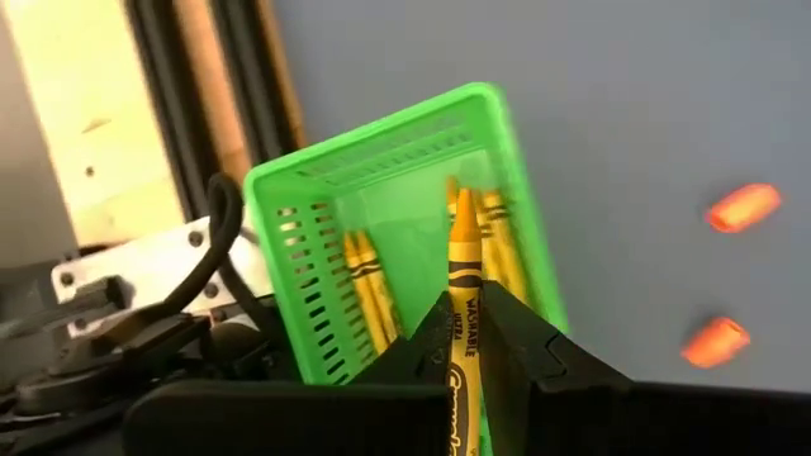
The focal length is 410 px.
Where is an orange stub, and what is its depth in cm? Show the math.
Position in the image: (744, 208)
Edge pixels: (734, 191), (752, 223)
Apparent span = √((752 - 734)² + (223 - 191)²) = 37 px
Physical span ≈ 1.5 cm
Depth = focal length · physical span / apparent span = 410 · 1.5 / 37 = 16.6 cm
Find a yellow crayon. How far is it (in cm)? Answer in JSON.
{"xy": [469, 399], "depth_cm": 8.9}
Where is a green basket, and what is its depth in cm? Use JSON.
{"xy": [361, 181], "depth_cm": 21.3}
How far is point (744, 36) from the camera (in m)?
0.166
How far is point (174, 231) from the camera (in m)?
0.236
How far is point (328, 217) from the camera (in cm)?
21.6
